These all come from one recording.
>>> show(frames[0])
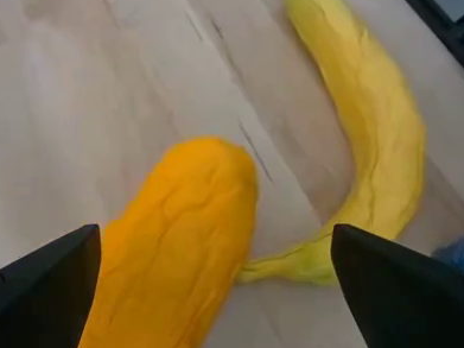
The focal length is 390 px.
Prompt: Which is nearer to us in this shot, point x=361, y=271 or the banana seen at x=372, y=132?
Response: Point x=361, y=271

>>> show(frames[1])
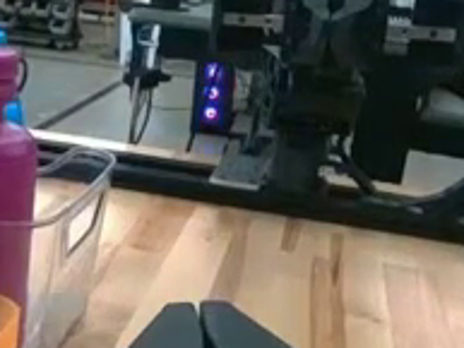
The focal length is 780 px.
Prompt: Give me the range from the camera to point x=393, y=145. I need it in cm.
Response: Approximately 110.2 centimetres

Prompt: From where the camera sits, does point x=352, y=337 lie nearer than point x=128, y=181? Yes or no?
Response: Yes

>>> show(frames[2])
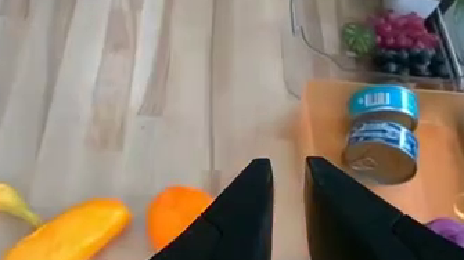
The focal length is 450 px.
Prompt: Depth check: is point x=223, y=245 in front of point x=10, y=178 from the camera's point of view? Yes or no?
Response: Yes

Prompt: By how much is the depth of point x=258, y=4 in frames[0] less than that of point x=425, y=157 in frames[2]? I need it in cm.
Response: 34.9 centimetres

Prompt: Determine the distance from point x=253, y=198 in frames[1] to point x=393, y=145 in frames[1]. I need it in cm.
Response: Approximately 37.7 centimetres

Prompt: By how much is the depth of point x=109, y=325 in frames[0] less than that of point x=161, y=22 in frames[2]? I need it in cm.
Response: 51.0 centimetres

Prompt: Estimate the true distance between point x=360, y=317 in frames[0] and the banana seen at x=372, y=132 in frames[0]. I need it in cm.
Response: Approximately 10.3 centimetres

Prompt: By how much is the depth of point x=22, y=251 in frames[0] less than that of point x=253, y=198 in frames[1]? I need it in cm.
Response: 63.4 centimetres

